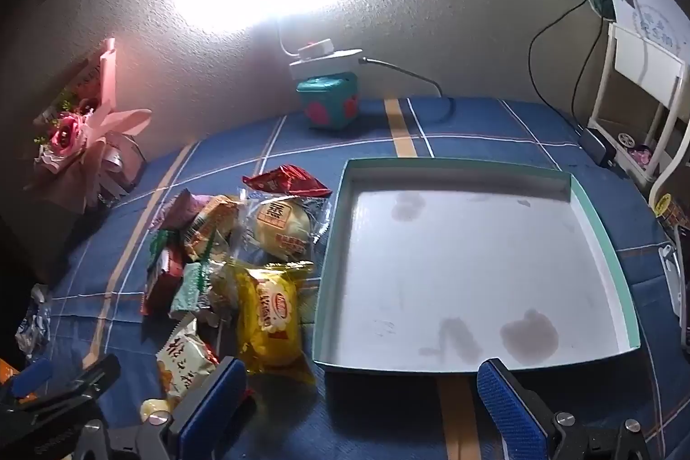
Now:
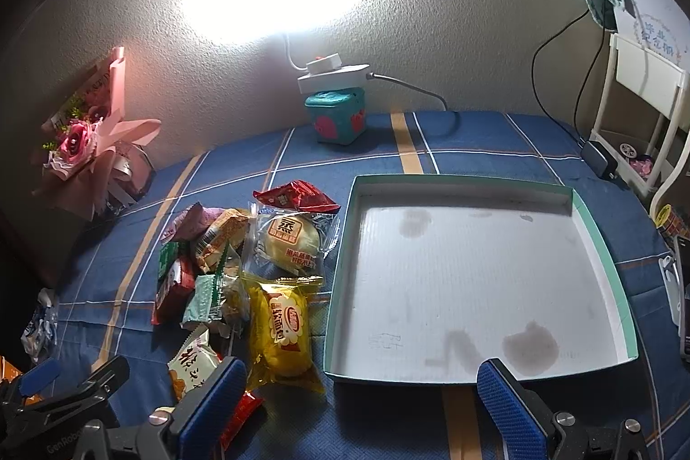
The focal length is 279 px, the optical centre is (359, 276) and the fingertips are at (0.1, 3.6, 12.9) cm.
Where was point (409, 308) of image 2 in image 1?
[402, 295]
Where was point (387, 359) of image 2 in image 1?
[380, 347]
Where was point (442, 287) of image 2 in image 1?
[437, 273]
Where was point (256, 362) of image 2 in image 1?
[243, 351]
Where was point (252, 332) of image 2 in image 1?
[240, 320]
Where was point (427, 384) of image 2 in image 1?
[421, 374]
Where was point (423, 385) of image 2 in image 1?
[417, 375]
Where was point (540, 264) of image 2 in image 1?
[538, 250]
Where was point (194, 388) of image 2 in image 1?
[183, 380]
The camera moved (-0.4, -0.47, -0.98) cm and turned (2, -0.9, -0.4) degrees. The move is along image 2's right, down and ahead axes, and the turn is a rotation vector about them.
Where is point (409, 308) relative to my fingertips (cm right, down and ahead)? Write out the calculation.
Same point in image 1: (402, 295)
Lens distortion: small
With the camera's turn undone = (402, 295) rotated by (-2, 0.9, 0.4) degrees = (406, 305)
Disparity in x = 406 - 409 = -3 px, too small to triangulate
Estimated depth ≈ 25.0 cm
Right of the camera = (x - centre x) × depth / focal length = (409 - 359) × 25.0 / 279 = 4.5 cm
Down from the camera = (y - centre y) × depth / focal length = (308 - 276) × 25.0 / 279 = 2.9 cm
Offset = (right, down, depth) - fingertips = (4.5, 2.9, 25.0) - (0.1, 3.6, 12.9) = (4.4, -0.7, 12.1) cm
Between the fingers? no
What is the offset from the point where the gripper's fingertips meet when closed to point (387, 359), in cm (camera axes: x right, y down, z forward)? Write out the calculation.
Same point in image 1: (380, 347)
Lens distortion: small
With the camera's turn undone = (380, 347) rotated by (-2, 0.9, 0.4) degrees = (384, 358)
Disparity in x = 384 - 387 = -3 px, too small to triangulate
Estimated depth ≈ 22.7 cm
Right of the camera ≈ 2.4 cm
Down from the camera ≈ 7.0 cm
Offset = (right, down, depth) - fingertips = (2.4, 7.0, 22.7) - (0.1, 3.6, 12.9) = (2.3, 3.4, 9.8) cm
Between the fingers? no
